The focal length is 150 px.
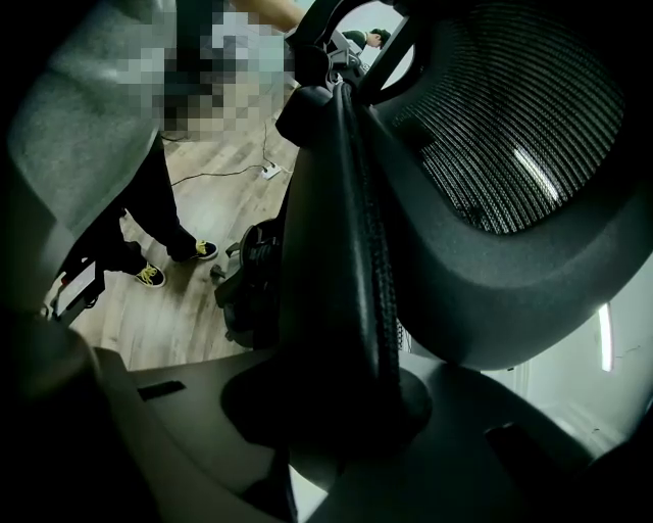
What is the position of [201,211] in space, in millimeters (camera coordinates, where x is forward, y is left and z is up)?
(824, 826, 327)

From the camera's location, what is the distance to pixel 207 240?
2.708 feet

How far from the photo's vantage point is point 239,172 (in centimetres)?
106.0

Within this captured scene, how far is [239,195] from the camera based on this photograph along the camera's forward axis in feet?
3.380

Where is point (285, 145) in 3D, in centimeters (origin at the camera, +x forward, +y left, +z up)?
(150.4, 48.2, 134.4)

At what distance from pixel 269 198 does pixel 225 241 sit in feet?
1.773

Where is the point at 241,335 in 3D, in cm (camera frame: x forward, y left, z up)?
(41.8, 26.7, -23.2)

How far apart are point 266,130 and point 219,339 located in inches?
80.46

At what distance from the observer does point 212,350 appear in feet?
2.261

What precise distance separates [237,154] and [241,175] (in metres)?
0.236

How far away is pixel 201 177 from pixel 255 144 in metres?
0.694

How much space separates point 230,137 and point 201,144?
300mm

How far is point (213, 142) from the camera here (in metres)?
0.929

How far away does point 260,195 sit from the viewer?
1161 mm

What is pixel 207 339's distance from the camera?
69.3 cm

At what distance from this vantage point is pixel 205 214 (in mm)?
840

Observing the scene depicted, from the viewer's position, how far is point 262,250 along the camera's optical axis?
321mm
